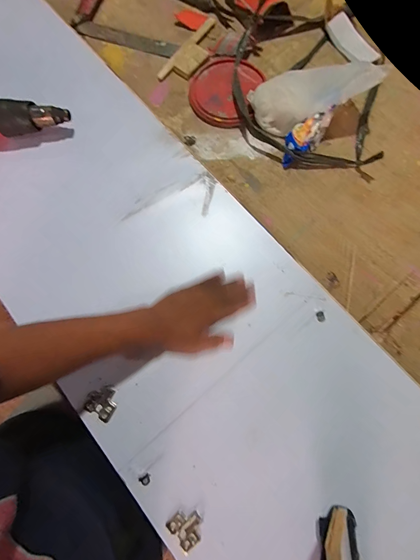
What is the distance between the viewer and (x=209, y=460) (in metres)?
0.471

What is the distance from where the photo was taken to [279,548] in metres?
0.444

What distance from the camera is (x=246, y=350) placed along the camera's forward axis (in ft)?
1.678

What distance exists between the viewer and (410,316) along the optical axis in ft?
1.777

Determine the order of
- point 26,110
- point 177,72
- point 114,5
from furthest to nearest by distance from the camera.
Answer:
point 114,5 > point 177,72 > point 26,110

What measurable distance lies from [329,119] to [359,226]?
0.794 ft

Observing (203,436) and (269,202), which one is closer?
(203,436)

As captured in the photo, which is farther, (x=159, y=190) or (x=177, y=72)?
(x=177, y=72)

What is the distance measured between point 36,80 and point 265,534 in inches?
57.24

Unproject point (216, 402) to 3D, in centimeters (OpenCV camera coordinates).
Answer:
(1.0, 20.7, 49.0)

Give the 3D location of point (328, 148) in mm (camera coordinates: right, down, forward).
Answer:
(257, -286, 632)

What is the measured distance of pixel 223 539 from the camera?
1.457ft

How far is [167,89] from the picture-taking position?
2.217 ft

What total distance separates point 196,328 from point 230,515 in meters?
0.292

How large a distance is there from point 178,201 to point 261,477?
0.511m

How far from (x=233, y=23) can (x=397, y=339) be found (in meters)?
0.826

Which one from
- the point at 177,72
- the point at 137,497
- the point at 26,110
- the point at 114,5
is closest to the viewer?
the point at 137,497

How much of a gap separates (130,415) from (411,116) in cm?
86.7

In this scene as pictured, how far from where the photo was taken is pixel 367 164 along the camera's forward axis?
2.023 feet

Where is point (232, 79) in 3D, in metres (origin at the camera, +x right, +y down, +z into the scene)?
(0.050, -0.450, 0.654)

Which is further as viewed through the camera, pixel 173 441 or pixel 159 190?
pixel 159 190

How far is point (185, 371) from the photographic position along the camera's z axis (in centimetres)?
50.3

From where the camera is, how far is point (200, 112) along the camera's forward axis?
65.9cm
